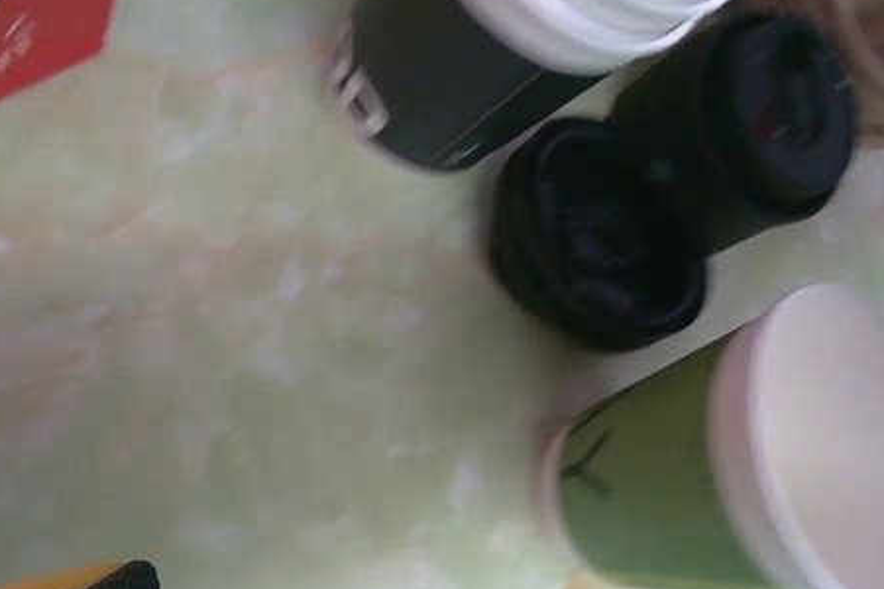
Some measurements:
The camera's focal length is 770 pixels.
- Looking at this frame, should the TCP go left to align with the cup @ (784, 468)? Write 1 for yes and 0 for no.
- 0
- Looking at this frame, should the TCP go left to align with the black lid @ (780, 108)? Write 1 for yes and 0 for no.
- 0
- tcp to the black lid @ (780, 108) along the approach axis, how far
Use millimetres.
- 236 mm
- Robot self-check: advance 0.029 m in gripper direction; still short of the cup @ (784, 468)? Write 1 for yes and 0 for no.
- 1
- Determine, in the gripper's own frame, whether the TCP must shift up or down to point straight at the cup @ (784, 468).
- down
